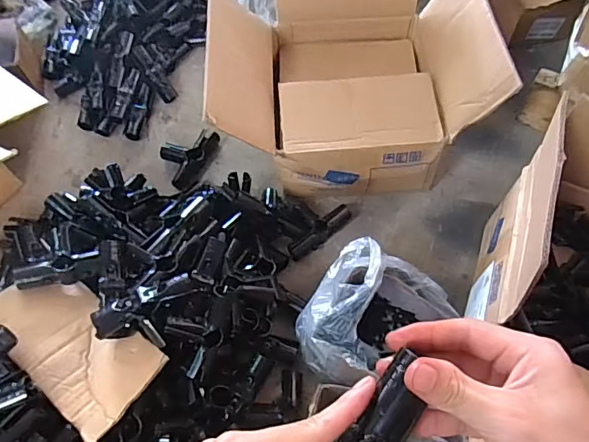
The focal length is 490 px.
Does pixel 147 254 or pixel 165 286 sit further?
pixel 147 254

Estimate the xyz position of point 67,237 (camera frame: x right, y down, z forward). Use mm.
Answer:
(-337, 27, 743)

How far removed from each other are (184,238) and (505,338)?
0.545 metres

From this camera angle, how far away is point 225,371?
0.686 metres

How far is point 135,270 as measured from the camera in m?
0.697

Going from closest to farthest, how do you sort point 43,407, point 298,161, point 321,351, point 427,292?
point 43,407, point 321,351, point 427,292, point 298,161

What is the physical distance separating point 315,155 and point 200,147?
0.833 feet

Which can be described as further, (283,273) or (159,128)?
(159,128)

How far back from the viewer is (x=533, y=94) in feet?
2.908

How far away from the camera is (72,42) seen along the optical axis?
43.82 inches

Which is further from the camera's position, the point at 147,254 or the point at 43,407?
the point at 147,254

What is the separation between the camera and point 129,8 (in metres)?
1.123

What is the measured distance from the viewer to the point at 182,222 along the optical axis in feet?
2.495

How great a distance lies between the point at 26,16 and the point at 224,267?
87.6 centimetres

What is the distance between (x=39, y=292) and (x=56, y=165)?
1.212ft

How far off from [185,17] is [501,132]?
74.3 cm

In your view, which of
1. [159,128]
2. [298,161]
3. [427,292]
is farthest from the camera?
[159,128]

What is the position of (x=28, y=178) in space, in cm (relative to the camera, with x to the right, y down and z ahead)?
(-50.7, -7.8, 96.5)

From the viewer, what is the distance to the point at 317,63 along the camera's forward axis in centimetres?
105.2

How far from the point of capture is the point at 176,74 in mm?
1103

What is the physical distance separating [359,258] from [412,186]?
0.239 metres

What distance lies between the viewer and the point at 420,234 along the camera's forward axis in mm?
894

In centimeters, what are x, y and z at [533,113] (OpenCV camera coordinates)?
(42.5, -18.9, 89.0)
